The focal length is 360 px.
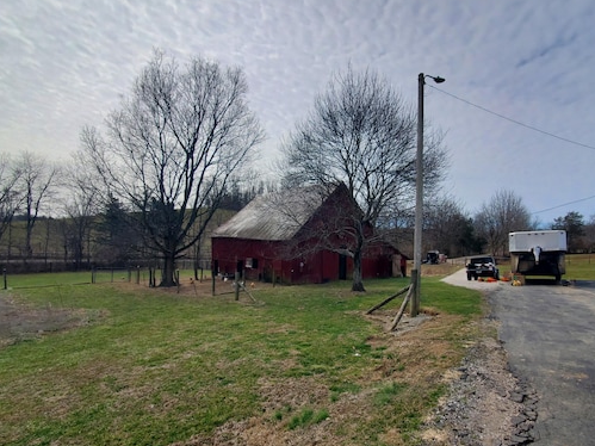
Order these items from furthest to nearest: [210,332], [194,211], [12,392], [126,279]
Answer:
[126,279], [194,211], [210,332], [12,392]

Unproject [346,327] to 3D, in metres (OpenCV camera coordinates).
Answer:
(1.25, 2.64, 8.82)

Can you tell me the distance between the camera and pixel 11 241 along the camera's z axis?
153 feet

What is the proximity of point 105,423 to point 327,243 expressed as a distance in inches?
576

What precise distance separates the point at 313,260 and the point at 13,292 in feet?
56.1

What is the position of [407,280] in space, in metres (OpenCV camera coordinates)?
(7.97, 4.21, 25.14)

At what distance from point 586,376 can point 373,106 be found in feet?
45.8

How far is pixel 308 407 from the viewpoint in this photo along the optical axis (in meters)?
4.18

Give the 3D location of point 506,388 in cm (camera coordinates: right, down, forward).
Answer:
(255, 202, 408)

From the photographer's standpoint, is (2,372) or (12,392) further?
(2,372)

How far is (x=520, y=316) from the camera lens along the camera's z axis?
8.49m

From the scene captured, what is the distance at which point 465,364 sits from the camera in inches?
197

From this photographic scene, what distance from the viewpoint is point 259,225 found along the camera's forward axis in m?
26.9

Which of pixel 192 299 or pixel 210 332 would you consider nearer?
pixel 210 332

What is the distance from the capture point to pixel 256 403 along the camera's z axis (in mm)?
4459

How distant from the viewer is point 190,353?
7.16 metres

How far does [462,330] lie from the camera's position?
7.13m

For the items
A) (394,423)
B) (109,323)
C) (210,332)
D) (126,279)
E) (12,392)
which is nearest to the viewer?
(394,423)

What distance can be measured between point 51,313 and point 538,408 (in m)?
15.4

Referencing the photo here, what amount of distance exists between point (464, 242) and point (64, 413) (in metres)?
54.2

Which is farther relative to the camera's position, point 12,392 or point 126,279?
point 126,279

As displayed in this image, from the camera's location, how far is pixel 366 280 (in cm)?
2574

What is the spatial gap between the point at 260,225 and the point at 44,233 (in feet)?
134
